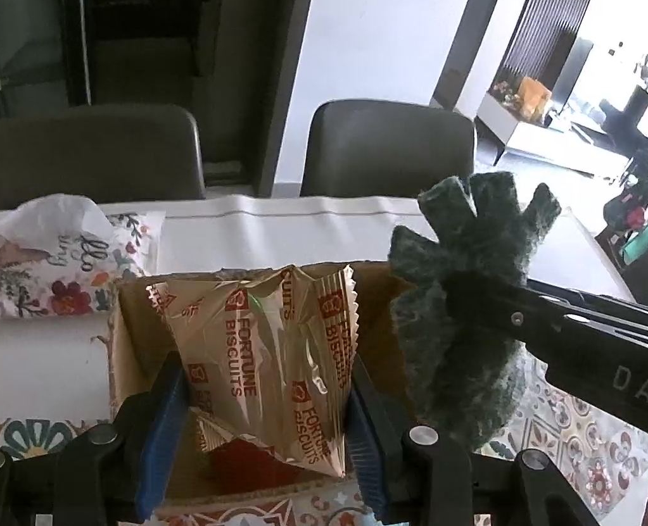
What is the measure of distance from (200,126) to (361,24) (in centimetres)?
79.6

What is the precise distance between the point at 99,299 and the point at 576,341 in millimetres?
379

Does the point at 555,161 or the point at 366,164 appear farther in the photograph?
the point at 555,161

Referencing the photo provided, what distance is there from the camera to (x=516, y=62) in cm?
226.7

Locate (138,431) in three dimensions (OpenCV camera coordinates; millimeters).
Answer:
(-39, 37, 73)

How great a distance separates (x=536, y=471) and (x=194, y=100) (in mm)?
1636

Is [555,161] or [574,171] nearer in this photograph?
[555,161]

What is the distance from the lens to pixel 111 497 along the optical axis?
0.06 meters

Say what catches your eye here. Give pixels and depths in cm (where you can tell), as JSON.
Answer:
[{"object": "cardboard box", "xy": [131, 334]}, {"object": "biscuit packet", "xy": [267, 359], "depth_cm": 8.8}]

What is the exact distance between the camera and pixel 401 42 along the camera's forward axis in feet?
4.05

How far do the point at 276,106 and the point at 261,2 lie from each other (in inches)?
16.06

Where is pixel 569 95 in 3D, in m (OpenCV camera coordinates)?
(2.095, -1.350, 2.541)

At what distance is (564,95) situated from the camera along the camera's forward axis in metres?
2.54

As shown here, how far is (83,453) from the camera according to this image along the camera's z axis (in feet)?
0.20

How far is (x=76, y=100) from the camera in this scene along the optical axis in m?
1.09

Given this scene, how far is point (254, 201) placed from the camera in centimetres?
53.5

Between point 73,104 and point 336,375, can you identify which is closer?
point 336,375

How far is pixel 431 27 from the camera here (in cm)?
120.9
